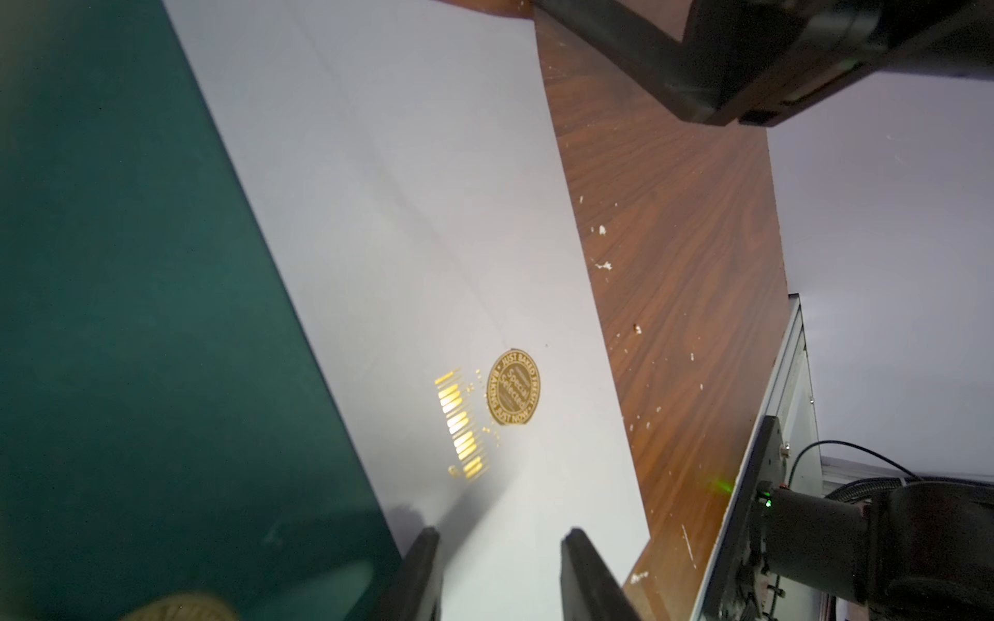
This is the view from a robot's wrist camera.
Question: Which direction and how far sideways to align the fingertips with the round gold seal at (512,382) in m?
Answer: 0.005 m right

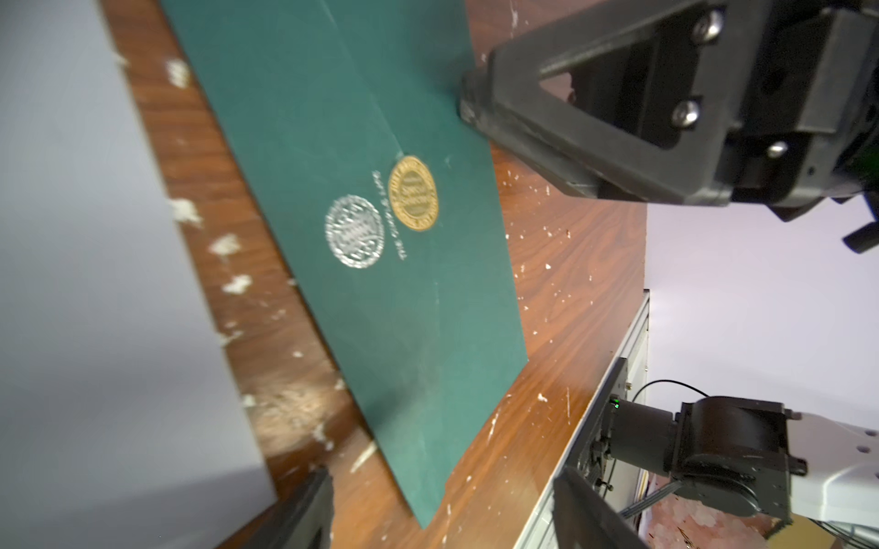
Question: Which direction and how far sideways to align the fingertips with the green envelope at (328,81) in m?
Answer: 0.031 m left

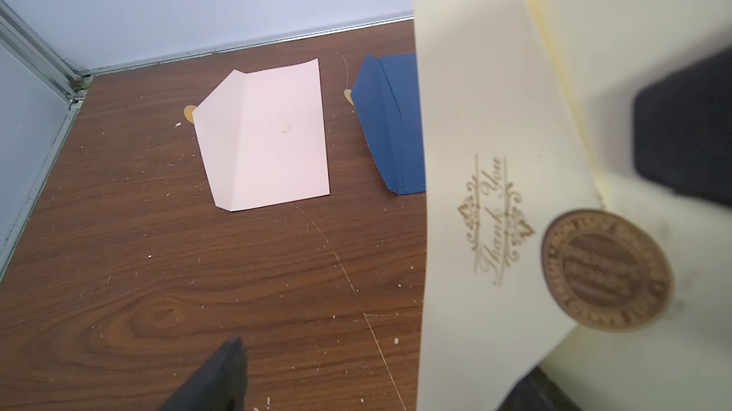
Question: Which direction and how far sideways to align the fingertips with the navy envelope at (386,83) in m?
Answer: 0.030 m right

